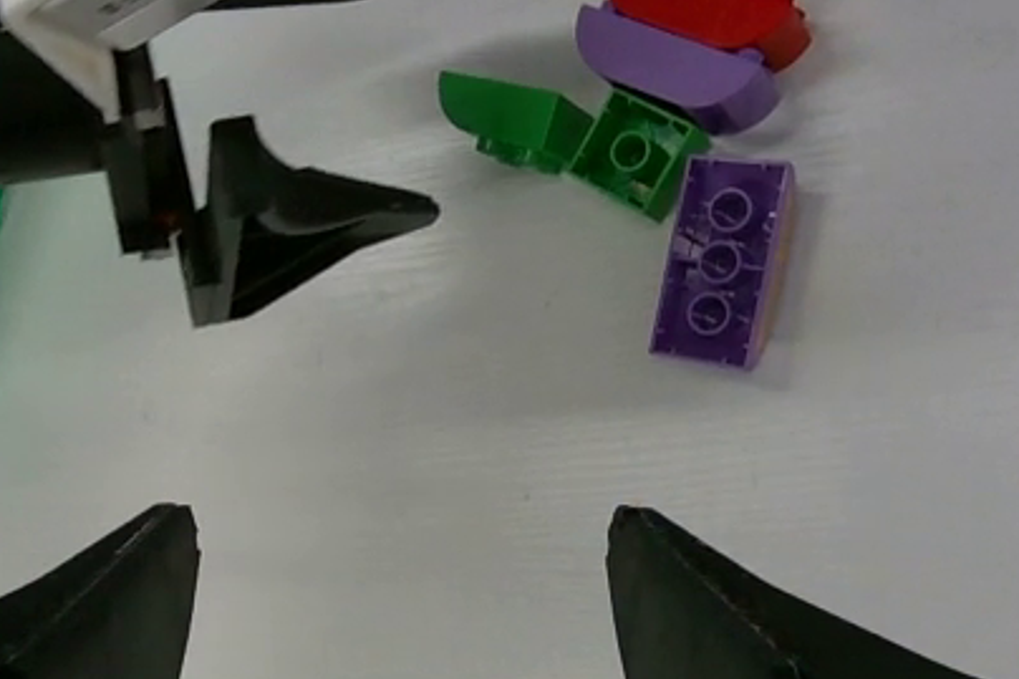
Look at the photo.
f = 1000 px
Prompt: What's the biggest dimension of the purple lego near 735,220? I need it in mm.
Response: 63 mm

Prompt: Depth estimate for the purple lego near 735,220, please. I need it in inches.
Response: 12 in

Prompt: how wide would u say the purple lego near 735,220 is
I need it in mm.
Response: 34 mm

